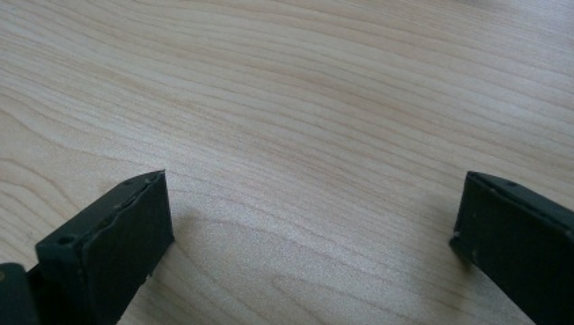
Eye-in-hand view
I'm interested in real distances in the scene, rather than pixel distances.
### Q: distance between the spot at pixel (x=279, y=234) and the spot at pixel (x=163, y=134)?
5.8 centimeters.

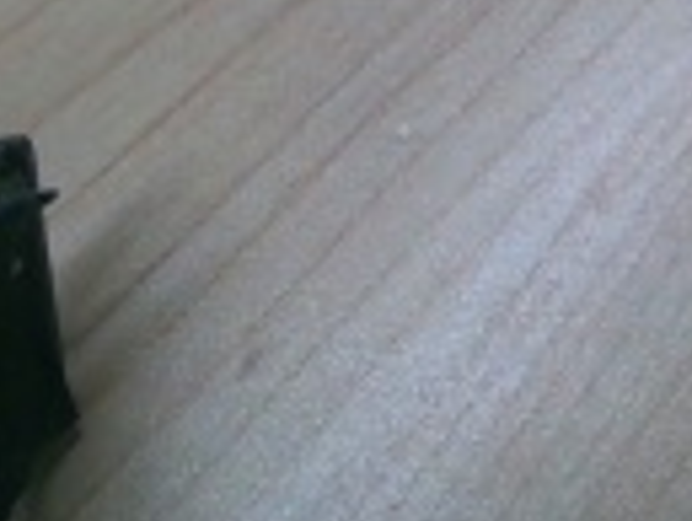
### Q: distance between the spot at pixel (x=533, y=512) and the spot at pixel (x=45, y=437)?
3.8 centimeters.

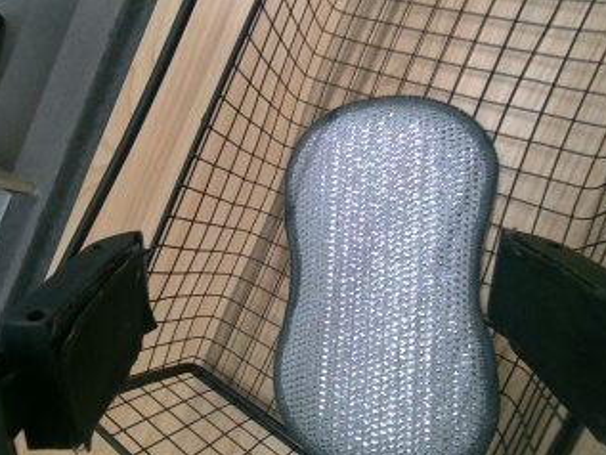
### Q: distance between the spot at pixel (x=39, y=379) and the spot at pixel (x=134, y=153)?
24.6 centimeters.

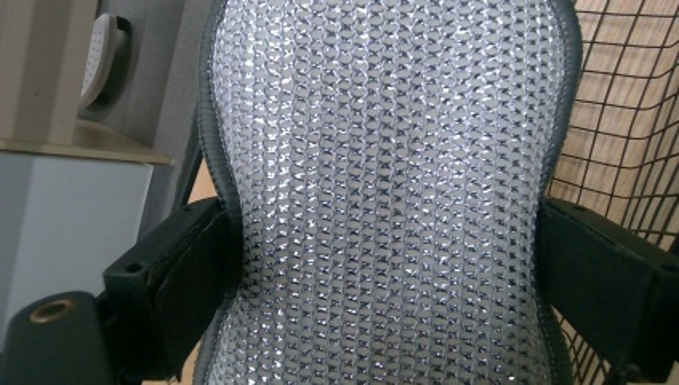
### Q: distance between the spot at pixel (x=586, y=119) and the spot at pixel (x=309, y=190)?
15.4 centimeters.

